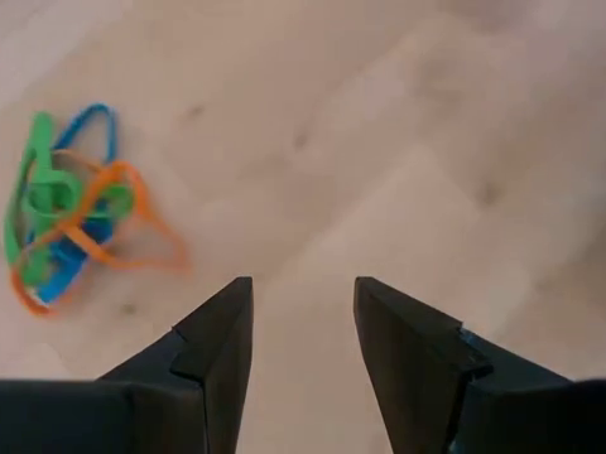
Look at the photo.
Input: Is the separation between the surface at (543, 235) and the camera under 40 centimetres? Answer yes or no.
Output: yes
Input: Is the separation between the surface at (527, 34) and the camera under 50 centimetres? Answer yes or no.
Output: yes
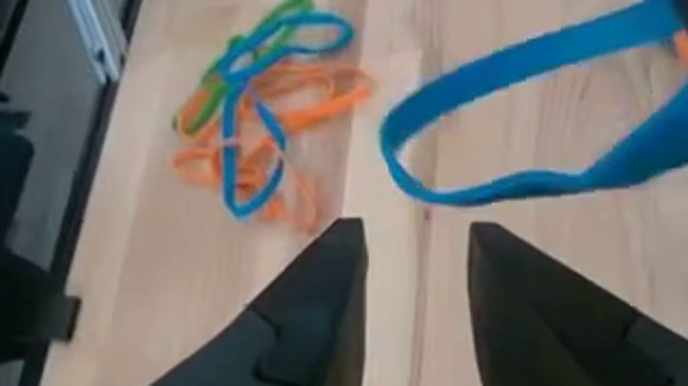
Input: Is the separation between the surface at (221, 371) and the camera under 10 centimetres? Answer yes or no.
Output: yes
Input: Is the separation between the surface at (443, 305) and the camera under 50 centimetres? Answer yes or no.
Output: yes
